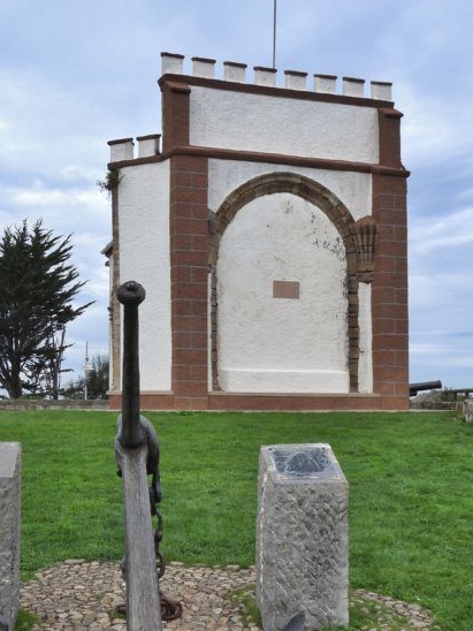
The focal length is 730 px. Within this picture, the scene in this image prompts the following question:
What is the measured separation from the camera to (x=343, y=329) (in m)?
19.1

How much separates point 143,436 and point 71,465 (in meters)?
6.15

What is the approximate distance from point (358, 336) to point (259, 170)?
16.1ft

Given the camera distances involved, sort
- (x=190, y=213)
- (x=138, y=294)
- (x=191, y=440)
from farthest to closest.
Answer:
(x=190, y=213) > (x=191, y=440) > (x=138, y=294)

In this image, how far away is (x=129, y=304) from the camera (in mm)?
3224

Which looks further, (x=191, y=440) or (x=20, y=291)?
(x=20, y=291)

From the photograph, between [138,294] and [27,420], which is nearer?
[138,294]

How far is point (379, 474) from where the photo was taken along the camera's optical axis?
952 cm

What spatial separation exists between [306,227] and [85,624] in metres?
15.5

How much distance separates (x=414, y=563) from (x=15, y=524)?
326 cm

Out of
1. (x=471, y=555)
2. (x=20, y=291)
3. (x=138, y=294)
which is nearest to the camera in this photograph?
(x=138, y=294)

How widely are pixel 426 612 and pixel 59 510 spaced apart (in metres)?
3.88

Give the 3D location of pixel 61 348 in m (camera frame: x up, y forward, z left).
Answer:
(-1.38, 30.27, 7.36)

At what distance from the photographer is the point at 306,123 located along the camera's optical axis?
19.3 meters

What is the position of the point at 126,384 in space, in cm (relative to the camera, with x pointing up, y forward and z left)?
(-34, 357, 55)

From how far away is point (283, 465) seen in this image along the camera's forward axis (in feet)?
14.5

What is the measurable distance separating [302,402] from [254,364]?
1.48 m

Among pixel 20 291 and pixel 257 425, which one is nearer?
pixel 257 425

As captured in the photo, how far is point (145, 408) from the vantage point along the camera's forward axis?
16.9 m

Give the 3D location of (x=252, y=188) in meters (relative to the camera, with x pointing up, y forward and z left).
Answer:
(3.15, 18.48, -0.38)

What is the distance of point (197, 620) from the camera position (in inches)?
175

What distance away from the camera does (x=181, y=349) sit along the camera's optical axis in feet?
56.3

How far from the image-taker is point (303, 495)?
4.19m
